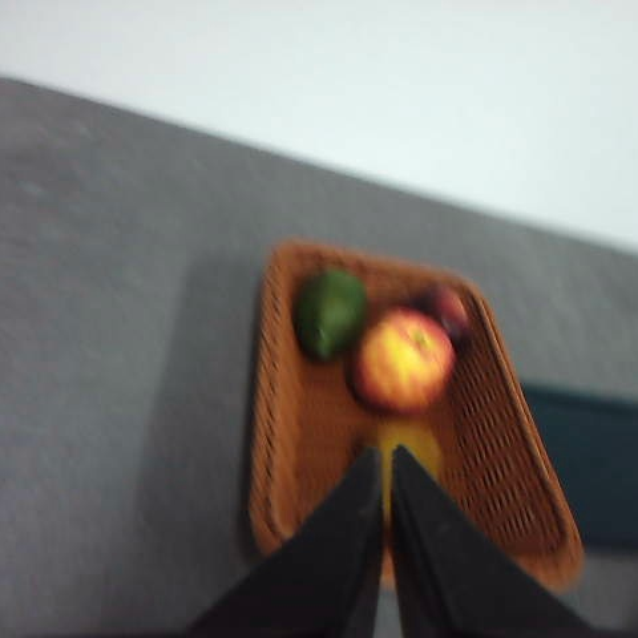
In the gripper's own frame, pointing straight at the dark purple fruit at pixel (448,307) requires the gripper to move down.
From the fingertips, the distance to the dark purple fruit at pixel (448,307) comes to 35.8 cm.
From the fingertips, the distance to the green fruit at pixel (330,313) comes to 32.8 cm.
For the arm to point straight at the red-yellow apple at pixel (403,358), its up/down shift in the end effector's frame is 9.9 cm down.
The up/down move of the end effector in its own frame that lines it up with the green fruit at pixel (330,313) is 8.0 cm down.
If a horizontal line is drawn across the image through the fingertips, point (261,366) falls above it.
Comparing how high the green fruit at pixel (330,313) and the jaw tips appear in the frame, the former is higher.
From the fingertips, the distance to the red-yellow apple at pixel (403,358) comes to 29.2 cm.
